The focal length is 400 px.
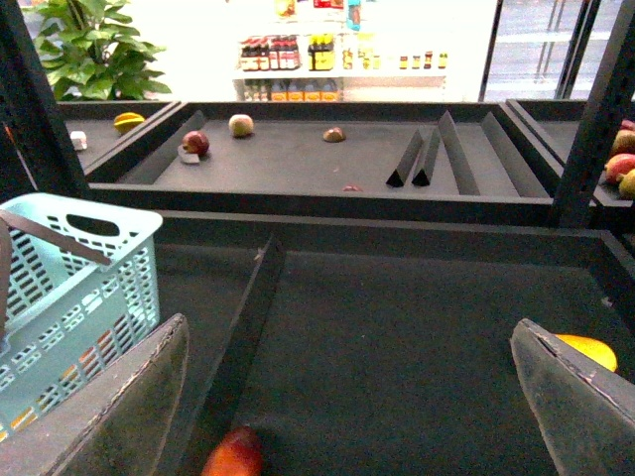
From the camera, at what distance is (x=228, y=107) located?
1.61 metres

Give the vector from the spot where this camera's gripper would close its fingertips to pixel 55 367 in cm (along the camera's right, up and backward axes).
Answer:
(-29.2, -11.2, -32.3)

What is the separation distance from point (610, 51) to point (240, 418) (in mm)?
771

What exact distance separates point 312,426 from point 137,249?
32.2 cm

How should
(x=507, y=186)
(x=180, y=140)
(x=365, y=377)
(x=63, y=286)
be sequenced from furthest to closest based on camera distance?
(x=180, y=140) > (x=507, y=186) > (x=365, y=377) > (x=63, y=286)

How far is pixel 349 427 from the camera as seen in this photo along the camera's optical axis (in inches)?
20.12

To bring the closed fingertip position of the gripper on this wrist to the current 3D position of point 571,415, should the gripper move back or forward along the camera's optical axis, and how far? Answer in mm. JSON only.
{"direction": "back", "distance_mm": 21}

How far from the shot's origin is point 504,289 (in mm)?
720

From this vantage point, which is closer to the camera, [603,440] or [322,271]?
[603,440]

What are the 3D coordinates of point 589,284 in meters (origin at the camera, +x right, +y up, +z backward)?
(0.503, -0.076, -0.723)

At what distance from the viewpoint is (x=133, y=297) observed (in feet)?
1.79

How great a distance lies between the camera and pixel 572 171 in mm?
723

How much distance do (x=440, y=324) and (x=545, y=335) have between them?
0.59 m

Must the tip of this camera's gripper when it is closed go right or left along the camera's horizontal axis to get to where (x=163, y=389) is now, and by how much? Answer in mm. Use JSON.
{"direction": "left", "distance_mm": 41}

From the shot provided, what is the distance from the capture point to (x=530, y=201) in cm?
82.5

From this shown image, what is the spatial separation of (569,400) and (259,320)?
600 mm

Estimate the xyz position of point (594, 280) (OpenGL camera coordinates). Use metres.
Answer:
(0.519, -0.070, -0.732)

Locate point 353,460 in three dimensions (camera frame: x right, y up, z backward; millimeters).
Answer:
(44, -264, -476)

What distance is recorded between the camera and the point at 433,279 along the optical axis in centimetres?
75.1

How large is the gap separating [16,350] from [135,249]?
17.3 cm

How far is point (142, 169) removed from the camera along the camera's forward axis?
116.9cm

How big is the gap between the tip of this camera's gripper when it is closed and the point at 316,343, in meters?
0.55

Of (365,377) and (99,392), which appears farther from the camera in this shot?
(365,377)

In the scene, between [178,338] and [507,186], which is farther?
[507,186]

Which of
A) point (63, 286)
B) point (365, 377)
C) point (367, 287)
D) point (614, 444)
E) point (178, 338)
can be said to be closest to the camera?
point (614, 444)

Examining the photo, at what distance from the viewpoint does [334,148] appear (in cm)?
133.7

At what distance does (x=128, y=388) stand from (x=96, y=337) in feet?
1.57
